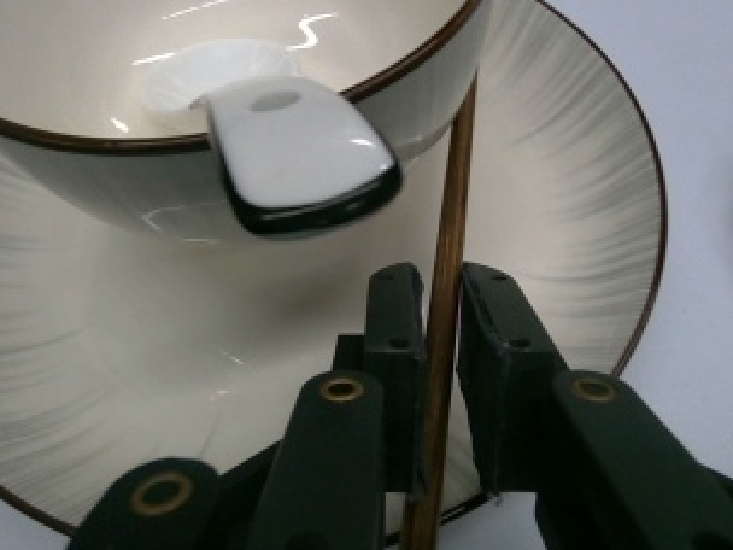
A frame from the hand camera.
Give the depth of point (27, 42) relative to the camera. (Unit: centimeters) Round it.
12 cm
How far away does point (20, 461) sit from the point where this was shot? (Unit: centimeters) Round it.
10 cm
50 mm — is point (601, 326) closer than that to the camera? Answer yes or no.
no
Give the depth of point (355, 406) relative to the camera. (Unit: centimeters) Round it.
7 cm
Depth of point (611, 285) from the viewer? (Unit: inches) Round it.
5 in
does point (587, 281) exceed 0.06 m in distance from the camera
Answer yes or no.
yes
